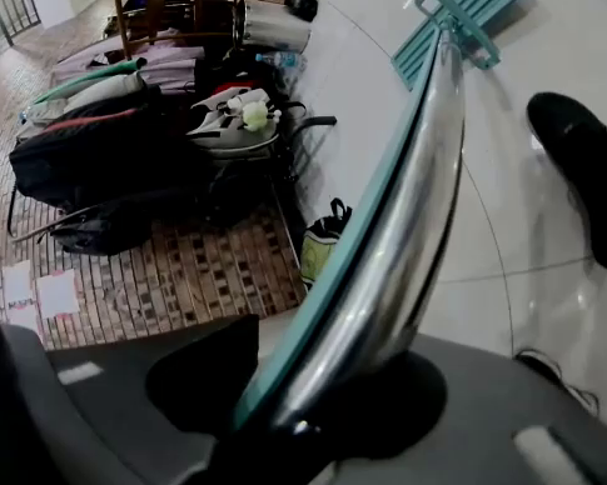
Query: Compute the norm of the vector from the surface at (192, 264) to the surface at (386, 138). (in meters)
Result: 0.874
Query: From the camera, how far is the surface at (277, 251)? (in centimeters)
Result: 92.2
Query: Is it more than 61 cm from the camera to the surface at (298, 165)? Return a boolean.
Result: True
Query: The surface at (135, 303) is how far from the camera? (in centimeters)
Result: 63.3
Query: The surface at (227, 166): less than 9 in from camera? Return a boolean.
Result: False
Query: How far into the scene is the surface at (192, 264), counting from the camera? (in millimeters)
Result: 760
